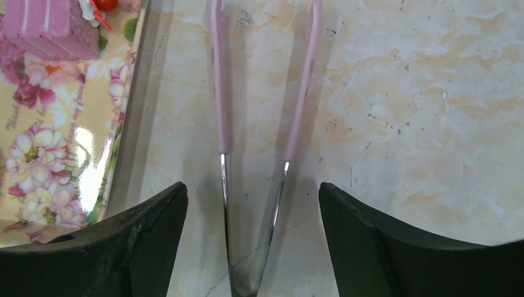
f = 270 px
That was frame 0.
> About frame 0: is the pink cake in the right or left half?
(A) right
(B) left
(B)
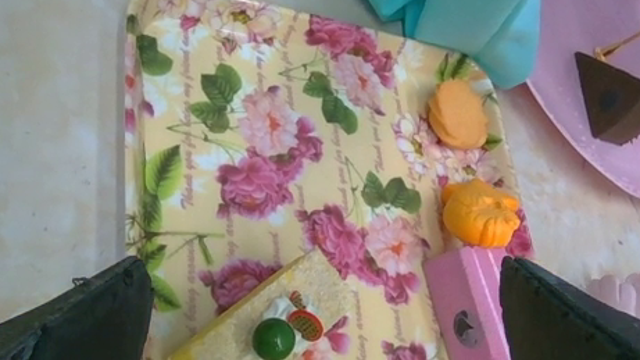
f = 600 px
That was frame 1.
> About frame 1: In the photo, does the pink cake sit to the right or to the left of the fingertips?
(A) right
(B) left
(A)
